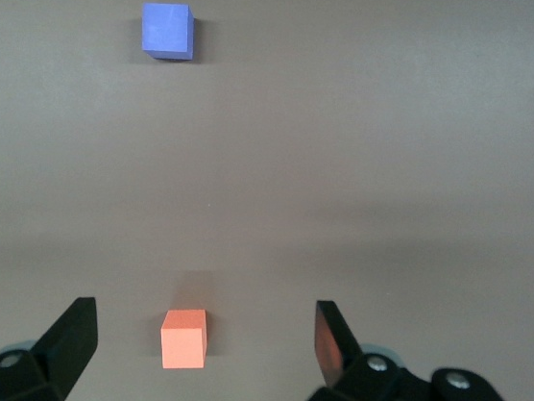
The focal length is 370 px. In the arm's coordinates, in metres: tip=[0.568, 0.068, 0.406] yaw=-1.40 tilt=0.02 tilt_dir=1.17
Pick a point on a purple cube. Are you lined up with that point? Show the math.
Purple cube: pixel (168, 31)
Spot straight below the gripper: (229, 183)
Error right in the picture ≈ -0.074 m
Error up in the picture ≈ 0.207 m
Picture right, in the arm's axes = (cos(yaw), sin(yaw)) = (cos(-1.40), sin(-1.40)) = (0.170, -0.985)
Picture up, in the arm's axes = (-sin(yaw), cos(yaw)) = (0.985, 0.170)
Move = error right · picture right + error up · picture up = -0.074 · (0.170, -0.985) + 0.207 · (0.985, 0.170) = (0.191, 0.108) m
New position = tip + move = (0.568, 0.068) + (0.191, 0.108) = (0.759, 0.176) m
Distance to move = √(0.191² + 0.108²) = 0.219 m
Lined up (within 0.02 m)? 0.219 ≥ 0.02, so no
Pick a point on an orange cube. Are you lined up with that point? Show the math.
Orange cube: pixel (184, 338)
Spot straight below the gripper: (229, 183)
Error right in the picture ≈ -0.066 m
Error up in the picture ≈ -0.222 m
Picture right, in the arm's axes = (cos(yaw), sin(yaw)) = (cos(-1.40), sin(-1.40)) = (0.170, -0.985)
Picture up, in the arm's axes = (-sin(yaw), cos(yaw)) = (0.985, 0.170)
Move = error right · picture right + error up · picture up = -0.066 · (0.170, -0.985) + (-0.222) · (0.985, 0.170) = (-0.230, 0.027) m
New position = tip + move = (0.568, 0.068) + (-0.230, 0.027) = (0.338, 0.095) m
Distance to move = √((-0.230)² + 0.027²) = 0.232 m
Lined up (within 0.02 m)? 0.232 ≥ 0.02, so no
